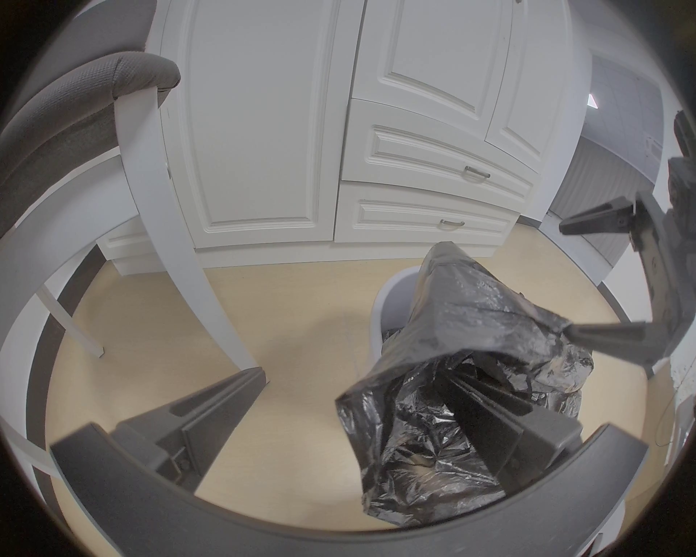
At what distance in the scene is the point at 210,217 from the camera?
1.306 ft

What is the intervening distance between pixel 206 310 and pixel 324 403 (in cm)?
27.7

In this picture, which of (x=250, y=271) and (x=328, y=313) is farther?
(x=250, y=271)

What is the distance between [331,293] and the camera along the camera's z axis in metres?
0.509

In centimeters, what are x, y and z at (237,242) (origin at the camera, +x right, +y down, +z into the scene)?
(-29.8, -9.9, 46.6)

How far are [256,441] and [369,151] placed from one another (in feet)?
2.017

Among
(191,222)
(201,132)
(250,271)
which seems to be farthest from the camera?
(250,271)

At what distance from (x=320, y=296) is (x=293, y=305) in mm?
78

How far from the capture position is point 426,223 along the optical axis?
0.559 m

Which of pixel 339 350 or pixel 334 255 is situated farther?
pixel 334 255

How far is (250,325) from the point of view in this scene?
0.405 meters

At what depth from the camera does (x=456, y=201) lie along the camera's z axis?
511mm

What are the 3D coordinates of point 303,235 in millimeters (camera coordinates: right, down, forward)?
(-118, -121, 502)

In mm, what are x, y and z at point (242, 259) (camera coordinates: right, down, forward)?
(-311, -59, 519)

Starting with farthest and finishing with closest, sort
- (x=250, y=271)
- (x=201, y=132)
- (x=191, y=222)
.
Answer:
(x=250, y=271) > (x=191, y=222) > (x=201, y=132)

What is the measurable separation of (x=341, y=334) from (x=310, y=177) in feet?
1.211

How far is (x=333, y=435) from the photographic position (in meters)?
0.270

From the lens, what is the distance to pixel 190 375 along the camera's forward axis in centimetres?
29.1

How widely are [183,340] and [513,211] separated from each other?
1.158 metres

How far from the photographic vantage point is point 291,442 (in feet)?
0.820

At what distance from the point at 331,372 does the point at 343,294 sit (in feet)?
0.709

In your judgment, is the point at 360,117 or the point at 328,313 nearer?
the point at 360,117

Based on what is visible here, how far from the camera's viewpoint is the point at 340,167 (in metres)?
0.395
